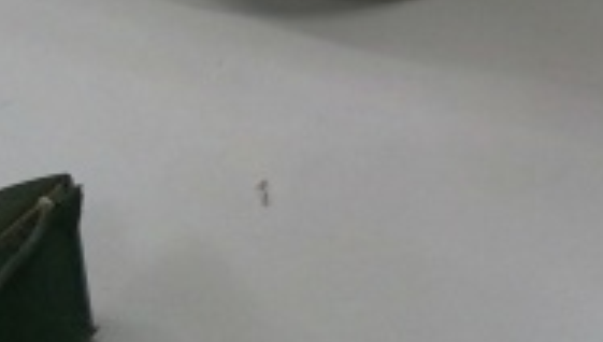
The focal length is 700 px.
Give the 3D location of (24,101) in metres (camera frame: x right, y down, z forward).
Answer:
(-0.051, -0.013, 0.134)

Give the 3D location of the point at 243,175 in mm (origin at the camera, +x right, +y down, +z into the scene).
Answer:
(-9, 1, 118)

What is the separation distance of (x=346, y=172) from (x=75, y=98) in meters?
0.053

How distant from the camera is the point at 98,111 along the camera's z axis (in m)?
0.131

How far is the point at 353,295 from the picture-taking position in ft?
0.332

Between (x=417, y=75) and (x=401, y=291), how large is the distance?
48mm

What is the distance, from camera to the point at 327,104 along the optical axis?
0.128m

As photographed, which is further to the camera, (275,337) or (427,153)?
(427,153)

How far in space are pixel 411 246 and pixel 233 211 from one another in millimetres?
29

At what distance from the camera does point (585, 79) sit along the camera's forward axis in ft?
0.421

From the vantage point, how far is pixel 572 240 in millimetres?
105

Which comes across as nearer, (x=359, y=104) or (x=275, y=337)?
(x=275, y=337)

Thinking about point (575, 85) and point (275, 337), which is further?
point (575, 85)

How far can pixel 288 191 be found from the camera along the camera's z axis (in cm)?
11.5

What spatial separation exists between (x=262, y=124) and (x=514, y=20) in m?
0.058

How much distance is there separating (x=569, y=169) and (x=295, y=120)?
4.8 cm

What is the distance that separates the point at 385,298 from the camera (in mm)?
101

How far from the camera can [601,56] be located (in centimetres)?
13.2

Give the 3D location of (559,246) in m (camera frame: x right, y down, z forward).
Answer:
(0.040, 0.012, 0.104)

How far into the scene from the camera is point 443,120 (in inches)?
4.86
